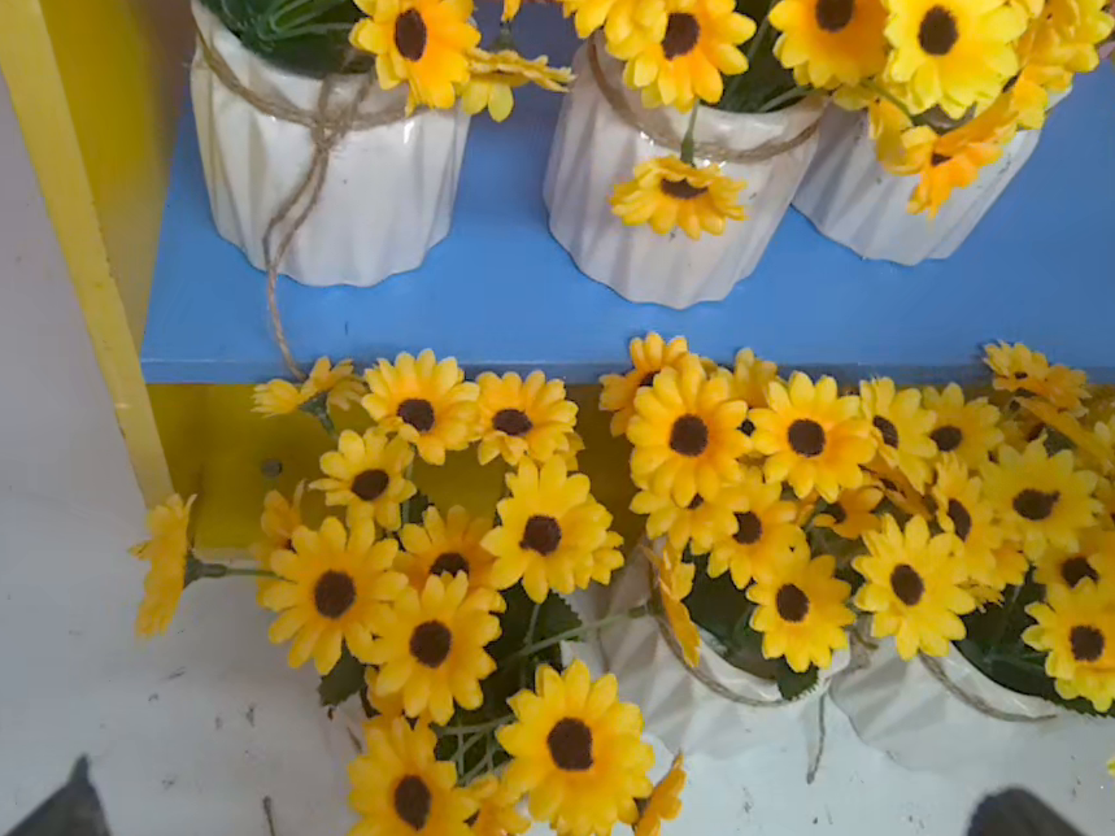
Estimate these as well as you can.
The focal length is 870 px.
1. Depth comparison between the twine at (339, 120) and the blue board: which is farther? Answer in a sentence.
The more distant is the blue board.
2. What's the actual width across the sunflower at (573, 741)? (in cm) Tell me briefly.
roughly 4 cm
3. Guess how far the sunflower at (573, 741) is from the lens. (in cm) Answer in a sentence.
The depth is 23 cm.
